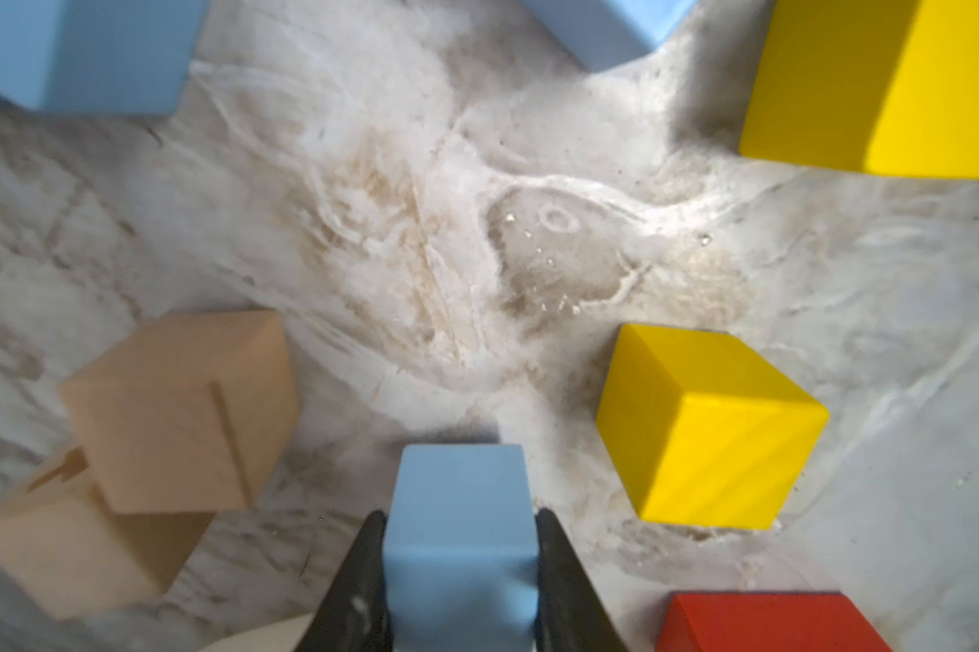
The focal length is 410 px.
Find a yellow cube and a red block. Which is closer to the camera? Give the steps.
Yellow cube: pixel (710, 427), depth: about 7.7 cm
Red block: pixel (713, 622), depth: about 12.9 cm
Depths: 7.7 < 12.9
Closer to the camera: yellow cube
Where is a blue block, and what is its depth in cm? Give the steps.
Pixel: (459, 537)
Opposite edges: (383, 548), (538, 548)
Size in the image = 538 - 383 = 155 px
Physical size: about 2.9 cm
Distance = focal length * physical size / size in the image = 410 * 2.9 / 155 = 7.7 cm
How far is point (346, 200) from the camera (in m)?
0.091
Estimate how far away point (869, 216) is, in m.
0.094
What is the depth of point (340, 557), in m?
0.127
